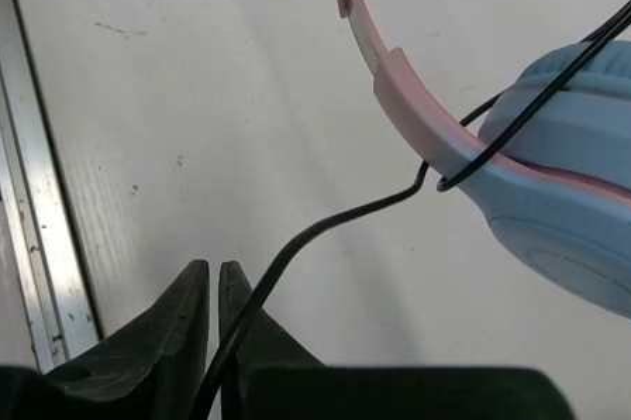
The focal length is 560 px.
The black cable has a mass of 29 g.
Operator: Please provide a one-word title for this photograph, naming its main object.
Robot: Headphones
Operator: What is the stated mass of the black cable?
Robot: 29 g
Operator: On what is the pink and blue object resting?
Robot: The pink and blue object is resting on a white surface.
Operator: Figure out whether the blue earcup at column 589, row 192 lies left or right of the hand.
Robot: right
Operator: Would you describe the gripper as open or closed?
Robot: Nearly closed
